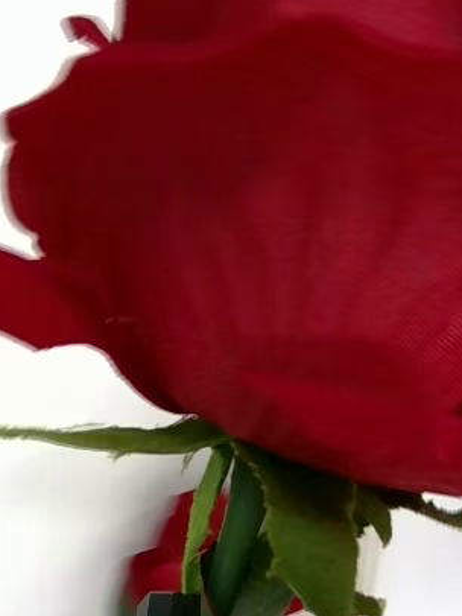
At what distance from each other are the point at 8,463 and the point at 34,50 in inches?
8.39

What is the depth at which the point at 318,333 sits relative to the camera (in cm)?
8.5

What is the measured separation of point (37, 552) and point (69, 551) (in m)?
0.015

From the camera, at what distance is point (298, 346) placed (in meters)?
0.086

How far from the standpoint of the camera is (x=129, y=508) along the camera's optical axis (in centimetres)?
29.2

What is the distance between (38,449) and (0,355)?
4.8 centimetres

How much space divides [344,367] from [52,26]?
307 millimetres

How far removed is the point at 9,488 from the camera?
26.9 centimetres

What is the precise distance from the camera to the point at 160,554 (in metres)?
0.269

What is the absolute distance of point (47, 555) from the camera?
271mm

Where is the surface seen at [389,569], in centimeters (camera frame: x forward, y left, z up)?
(35.1, -9.4, -15.5)

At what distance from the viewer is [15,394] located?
27.8 centimetres

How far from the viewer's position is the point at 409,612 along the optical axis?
0.351 metres

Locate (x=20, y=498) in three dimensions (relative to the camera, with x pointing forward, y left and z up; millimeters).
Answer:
(271, 97, -88)

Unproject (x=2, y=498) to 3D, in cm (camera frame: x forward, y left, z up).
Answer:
(26.7, 10.4, -8.7)

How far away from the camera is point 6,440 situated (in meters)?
0.272
